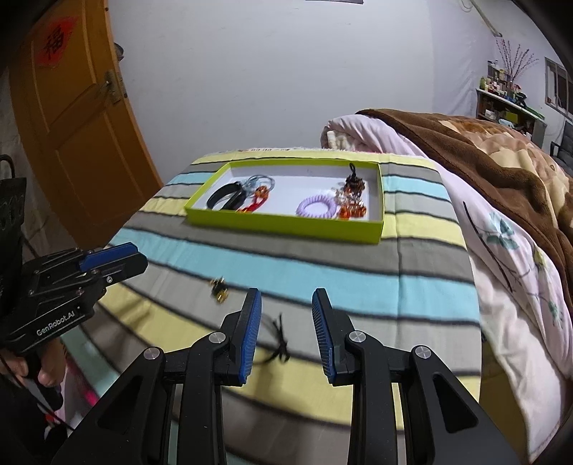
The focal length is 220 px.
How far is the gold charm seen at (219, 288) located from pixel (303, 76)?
Approximately 1319 mm
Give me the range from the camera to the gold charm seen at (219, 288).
Approximately 223 mm
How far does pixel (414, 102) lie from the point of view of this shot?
Approximately 1209 mm
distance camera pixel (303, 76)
Approximately 1040 mm
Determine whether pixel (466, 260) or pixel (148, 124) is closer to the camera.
Pixel (466, 260)
